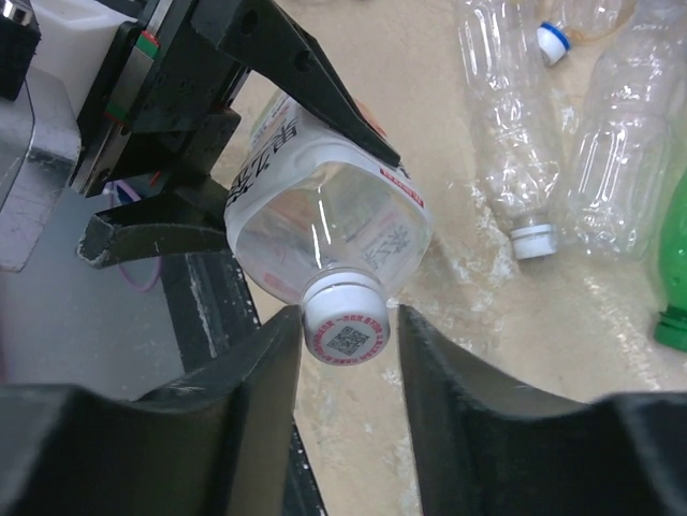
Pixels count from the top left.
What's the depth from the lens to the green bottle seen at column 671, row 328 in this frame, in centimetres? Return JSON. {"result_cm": 27.2}
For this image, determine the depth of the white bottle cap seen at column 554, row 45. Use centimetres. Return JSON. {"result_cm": 33.1}
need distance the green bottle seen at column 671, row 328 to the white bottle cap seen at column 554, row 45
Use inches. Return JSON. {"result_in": 9.0}
